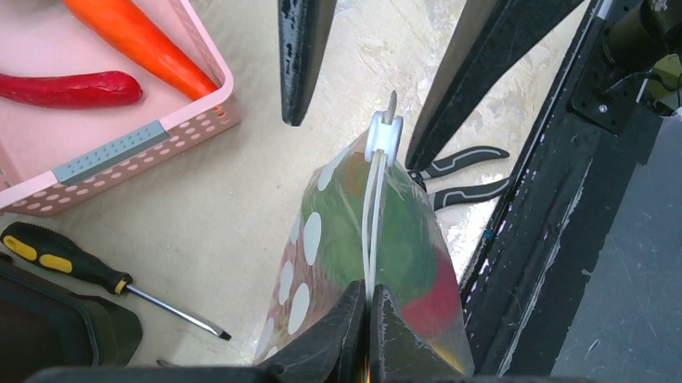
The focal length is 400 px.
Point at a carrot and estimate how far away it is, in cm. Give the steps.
Position in the image: (124, 36)
Opposite edges: (129, 58), (155, 25)
Size in the image = sqrt((155 - 129)^2 + (58 - 25)^2) = 42 px
Real size ≈ 3.8 cm
Distance from the camera = focal length * real size / size in the image = 400 * 3.8 / 42 = 36.2 cm
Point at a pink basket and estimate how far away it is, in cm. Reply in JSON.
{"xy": [75, 146], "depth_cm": 36.3}
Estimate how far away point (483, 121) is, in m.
0.435
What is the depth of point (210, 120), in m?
0.347
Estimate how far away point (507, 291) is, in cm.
41.0
